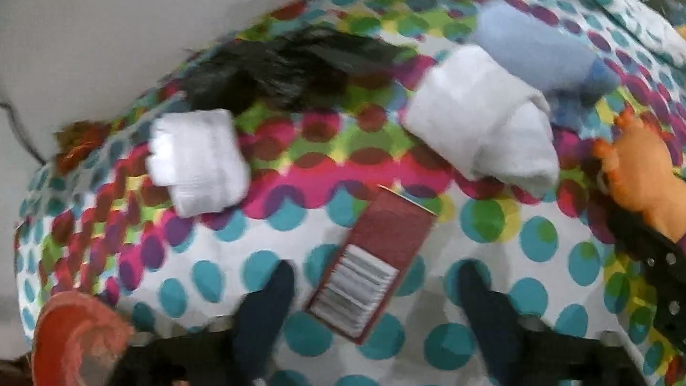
Is the light blue sock located at (536, 52) lost if only the right half of the frame is kept?
A) yes
B) no
B) no
To widen the gap between the rolled white sock located at (483, 119) and the small white sock located at (199, 162) by nudging only the small white sock located at (199, 162), which side of the small white sock located at (199, 162) do you touch, right or left, in the camera's view?
A) left
B) right
B) right
